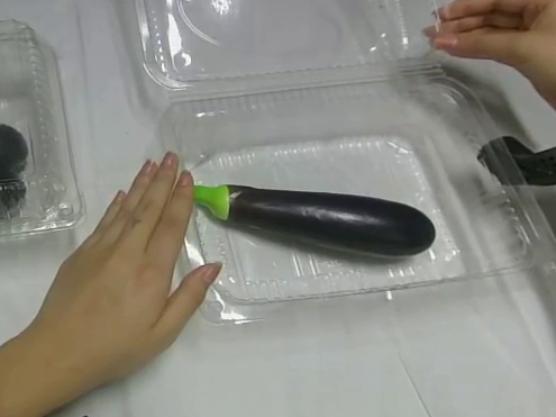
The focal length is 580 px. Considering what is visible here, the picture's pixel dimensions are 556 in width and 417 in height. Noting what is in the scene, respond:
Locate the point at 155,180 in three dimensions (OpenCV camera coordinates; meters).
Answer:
(-0.076, -0.019, 0.368)

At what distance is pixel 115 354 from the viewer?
309 mm

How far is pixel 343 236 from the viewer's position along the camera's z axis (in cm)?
43.6

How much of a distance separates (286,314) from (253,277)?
0.114ft

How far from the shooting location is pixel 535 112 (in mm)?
550

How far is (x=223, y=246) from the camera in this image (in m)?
0.426

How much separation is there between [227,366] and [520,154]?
0.245 meters

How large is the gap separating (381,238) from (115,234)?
190 millimetres

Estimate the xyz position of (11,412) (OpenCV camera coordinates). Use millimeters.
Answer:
(-134, 118, 282)

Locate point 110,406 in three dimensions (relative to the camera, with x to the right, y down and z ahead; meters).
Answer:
(-0.103, 0.139, 0.360)

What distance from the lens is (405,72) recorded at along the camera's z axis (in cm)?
53.7

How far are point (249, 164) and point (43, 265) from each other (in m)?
0.178

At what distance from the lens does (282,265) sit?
1.429ft

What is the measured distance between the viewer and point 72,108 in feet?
1.473

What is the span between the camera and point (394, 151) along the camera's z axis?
1.638 feet

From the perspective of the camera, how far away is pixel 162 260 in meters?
0.331
